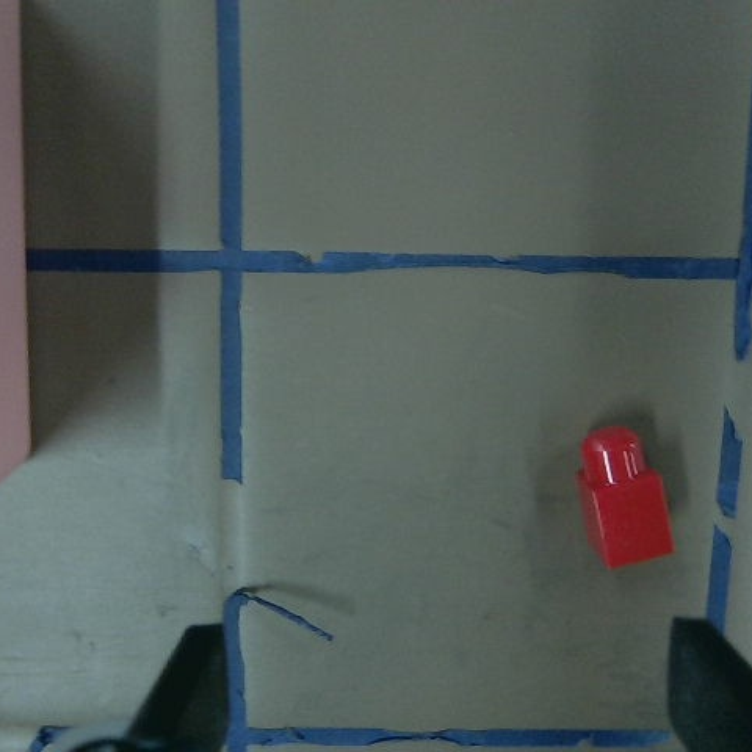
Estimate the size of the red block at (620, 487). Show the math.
Actual size ~ 5.9 cm
Edge pixels: (609, 428), (635, 561)
Size in the image = sqrt((635 - 609)**2 + (561 - 428)**2) = 136 px
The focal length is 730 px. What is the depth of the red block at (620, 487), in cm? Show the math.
Distance = focal length * actual size / size in the image = 730 * 5.9 / 136 = 31.7 cm
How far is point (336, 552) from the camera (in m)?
0.35
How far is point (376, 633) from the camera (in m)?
0.36
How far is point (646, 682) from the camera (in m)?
0.37
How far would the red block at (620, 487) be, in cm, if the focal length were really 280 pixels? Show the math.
Distance = focal length * actual size / size in the image = 280 * 5.9 / 136 = 12.1 cm
